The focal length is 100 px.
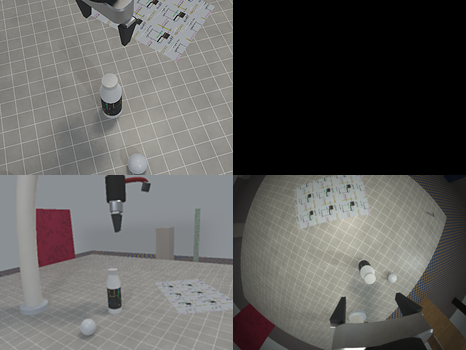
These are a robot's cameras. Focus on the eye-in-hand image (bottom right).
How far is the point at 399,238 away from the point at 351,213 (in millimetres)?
219

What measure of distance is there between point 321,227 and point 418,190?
502 millimetres

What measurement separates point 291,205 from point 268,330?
1462 mm

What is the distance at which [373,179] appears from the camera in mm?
281

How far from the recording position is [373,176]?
27.6cm

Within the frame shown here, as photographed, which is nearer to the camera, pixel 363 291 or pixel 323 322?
pixel 363 291

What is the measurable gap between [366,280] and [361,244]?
160mm

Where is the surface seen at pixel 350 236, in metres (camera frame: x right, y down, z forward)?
(0.003, -0.097, 0.348)

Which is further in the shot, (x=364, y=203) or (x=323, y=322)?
(x=323, y=322)

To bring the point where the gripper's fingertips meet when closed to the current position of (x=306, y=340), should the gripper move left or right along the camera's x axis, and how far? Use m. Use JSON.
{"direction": "left", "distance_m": 0.395}

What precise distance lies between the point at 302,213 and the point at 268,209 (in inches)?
8.92

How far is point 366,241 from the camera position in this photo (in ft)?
1.154

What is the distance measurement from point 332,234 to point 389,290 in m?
0.353

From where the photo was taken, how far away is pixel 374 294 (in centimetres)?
41.3

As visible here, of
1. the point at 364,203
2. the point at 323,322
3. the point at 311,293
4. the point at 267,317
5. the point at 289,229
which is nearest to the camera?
the point at 364,203

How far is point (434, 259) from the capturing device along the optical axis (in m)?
1.093

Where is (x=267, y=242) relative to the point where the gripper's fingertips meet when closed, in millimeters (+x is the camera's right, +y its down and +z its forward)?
(-451, -154, 220)

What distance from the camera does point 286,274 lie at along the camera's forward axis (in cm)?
39.2

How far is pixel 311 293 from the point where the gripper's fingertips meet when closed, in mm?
372

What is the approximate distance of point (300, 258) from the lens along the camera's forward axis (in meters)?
0.371

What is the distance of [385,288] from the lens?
40.4 cm

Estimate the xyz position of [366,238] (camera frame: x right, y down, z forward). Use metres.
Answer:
(0.063, -0.093, 0.349)

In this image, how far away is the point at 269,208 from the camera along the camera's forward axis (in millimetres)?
303

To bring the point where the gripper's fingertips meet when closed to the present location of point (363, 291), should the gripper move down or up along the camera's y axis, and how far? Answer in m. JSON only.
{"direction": "down", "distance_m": 0.075}

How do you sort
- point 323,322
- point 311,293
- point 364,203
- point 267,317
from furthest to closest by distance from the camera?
point 267,317
point 323,322
point 311,293
point 364,203

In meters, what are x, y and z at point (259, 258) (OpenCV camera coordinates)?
(-0.522, -0.021, 0.372)
